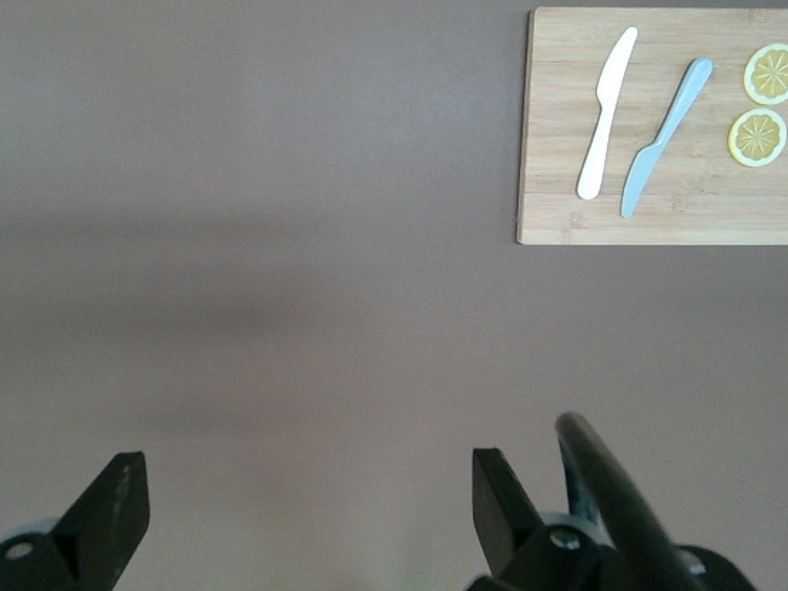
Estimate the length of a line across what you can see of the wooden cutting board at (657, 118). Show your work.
True size ≈ 23.5 cm
Endpoints: (657, 9), (657, 242)
Size in the image = 242 - 9 = 233 px
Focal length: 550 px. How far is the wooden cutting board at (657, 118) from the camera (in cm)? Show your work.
Depth = focal length · true size / size in the image = 550 · 23.5 / 233 = 55.5 cm
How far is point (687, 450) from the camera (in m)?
0.641
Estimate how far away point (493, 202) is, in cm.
58.5
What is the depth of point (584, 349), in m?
0.616
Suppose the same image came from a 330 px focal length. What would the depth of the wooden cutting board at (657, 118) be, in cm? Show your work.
Depth = focal length · true size / size in the image = 330 · 23.5 / 233 = 33.3 cm
